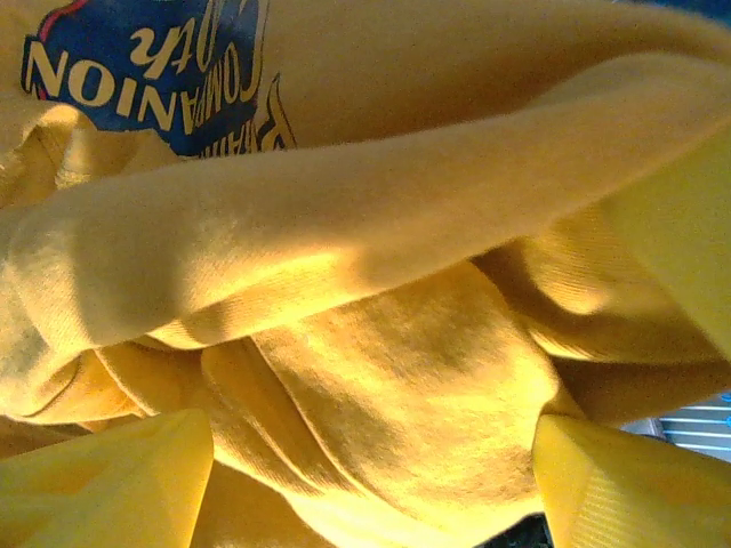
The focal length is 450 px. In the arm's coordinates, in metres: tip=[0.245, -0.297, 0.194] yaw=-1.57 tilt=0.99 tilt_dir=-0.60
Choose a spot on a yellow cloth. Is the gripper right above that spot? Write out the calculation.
Yellow cloth: at (384, 436)
Where the gripper would land: (358, 435)
Offset right in the image ≈ 0.005 m
Offset up in the image ≈ 0.000 m
Image right, in the arm's axes = (cos(yaw), sin(yaw)) = (cos(-1.57), sin(-1.57)) = (0.001, -1.000)
Image up, in the arm's axes = (-sin(yaw), cos(yaw)) = (1.000, 0.001)
Move = offset right * image right + offset up * image up = 0.005 * (0.001, -1.000) + 0.000 * (1.000, 0.001) = (0.000, -0.005) m
New position = tip + move = (0.245, -0.297) + (0.000, -0.005) = (0.245, -0.302) m
Length of the move = sqrt(0.000^2 + (-0.005)^2) = 0.005 m
Lined up (within 0.02 m)? 0.005 < 0.02, so yes
